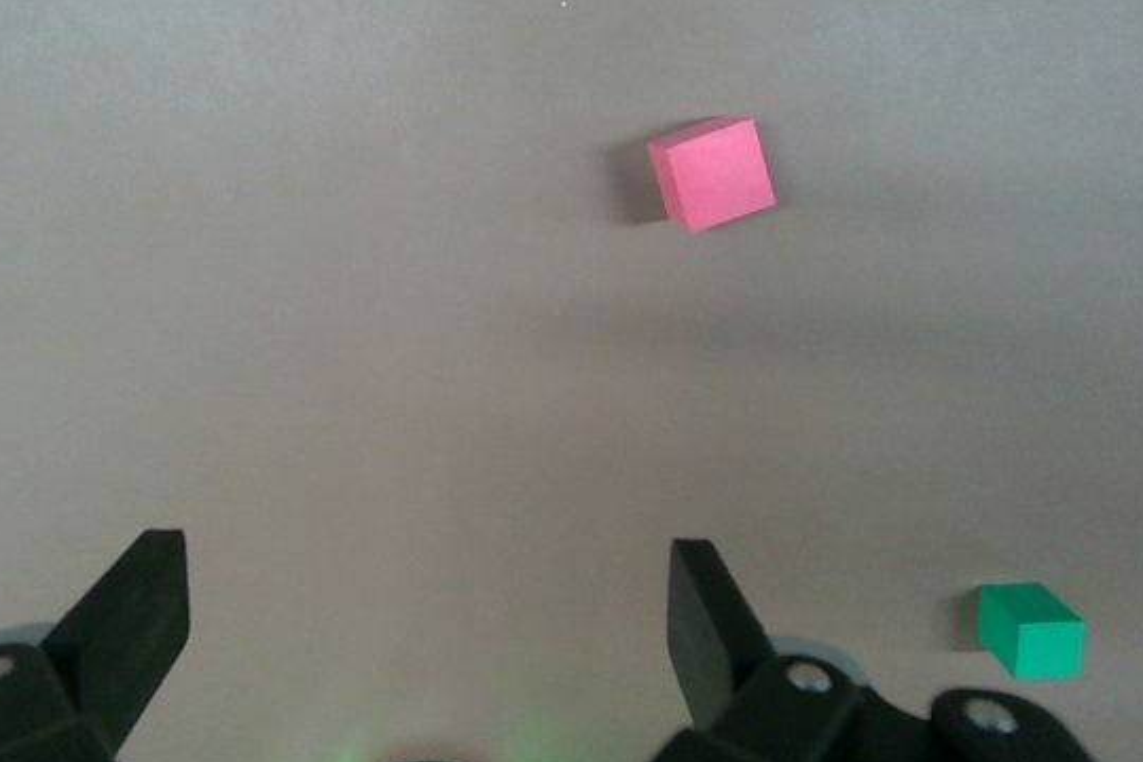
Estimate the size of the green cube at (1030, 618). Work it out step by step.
Actual size: about 7.2 cm
Edges: (1030, 583), (1030, 678)
Size in the image = 678 - 583 = 95 px
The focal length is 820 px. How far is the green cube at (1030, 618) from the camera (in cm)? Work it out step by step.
Depth = focal length * actual size / size in the image = 820 * 7.2 / 95 = 62.1 cm
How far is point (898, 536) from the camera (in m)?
0.655
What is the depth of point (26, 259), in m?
0.607
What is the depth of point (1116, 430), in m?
0.635
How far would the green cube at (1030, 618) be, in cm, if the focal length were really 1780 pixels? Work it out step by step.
Depth = focal length * actual size / size in the image = 1780 * 7.2 / 95 = 134.9 cm
